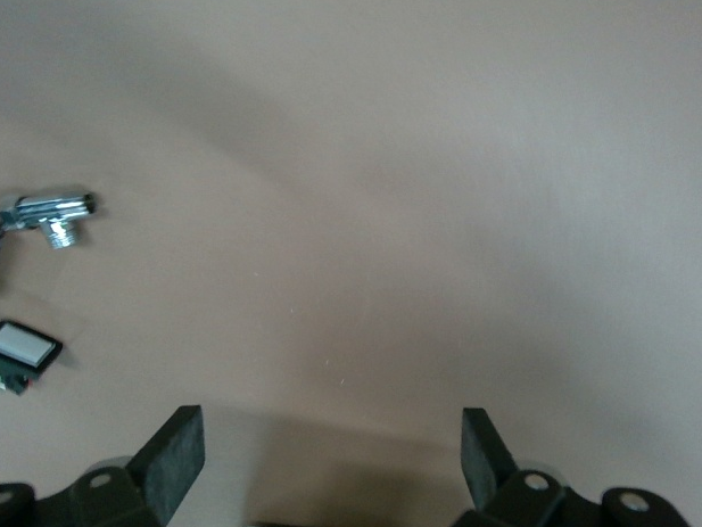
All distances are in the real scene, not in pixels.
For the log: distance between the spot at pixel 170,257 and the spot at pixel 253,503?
Approx. 29 cm.
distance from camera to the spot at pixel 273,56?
Approx. 28 cm.
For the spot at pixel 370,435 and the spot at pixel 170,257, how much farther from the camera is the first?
Approx. 9 cm.
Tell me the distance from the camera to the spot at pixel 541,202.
Approx. 32 cm.
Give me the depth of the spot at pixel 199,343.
Approx. 38 cm.
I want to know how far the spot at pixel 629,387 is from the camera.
Approx. 41 cm.
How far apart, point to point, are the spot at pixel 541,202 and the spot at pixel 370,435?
Approx. 27 cm.
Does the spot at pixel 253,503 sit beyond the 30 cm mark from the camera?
Yes.
